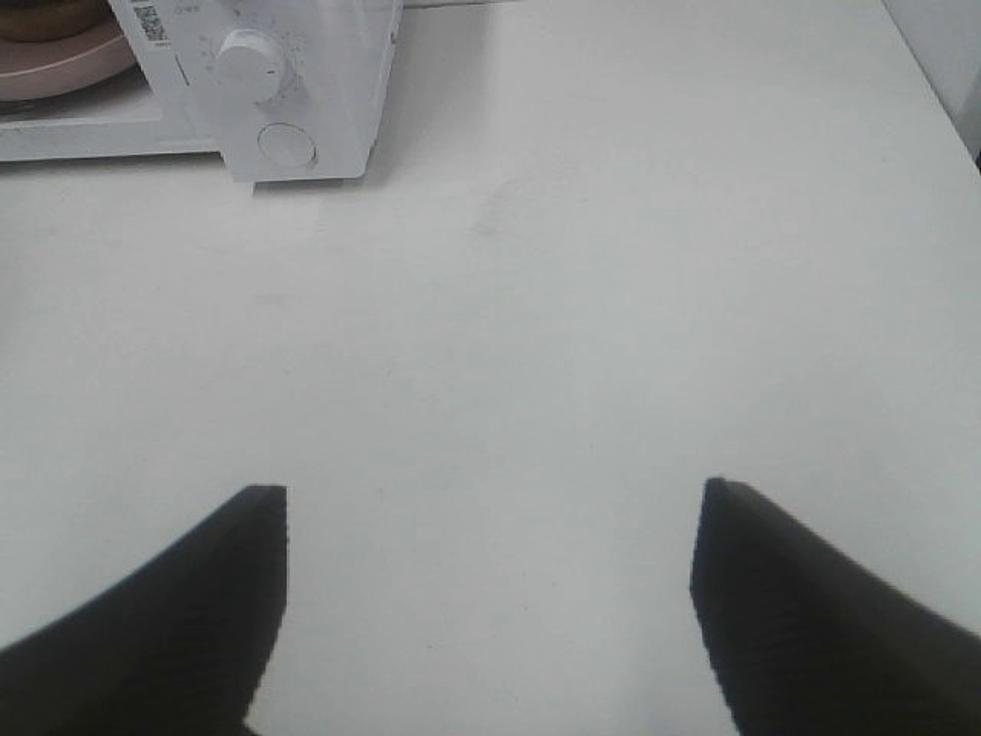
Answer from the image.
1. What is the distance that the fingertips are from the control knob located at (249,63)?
Distance is 38 centimetres.
